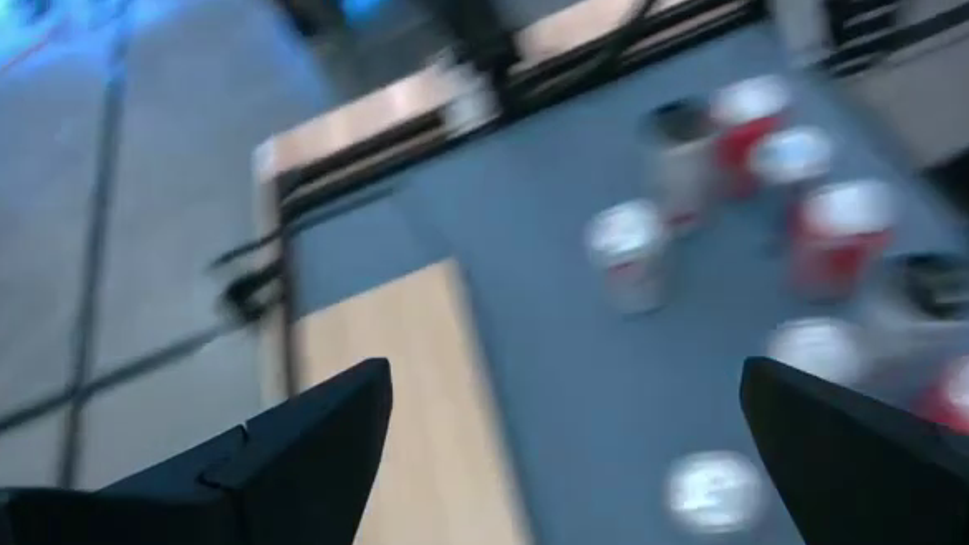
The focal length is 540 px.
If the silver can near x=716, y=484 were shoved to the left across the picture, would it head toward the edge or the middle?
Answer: the middle
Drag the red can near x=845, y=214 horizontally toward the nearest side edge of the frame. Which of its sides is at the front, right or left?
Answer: right
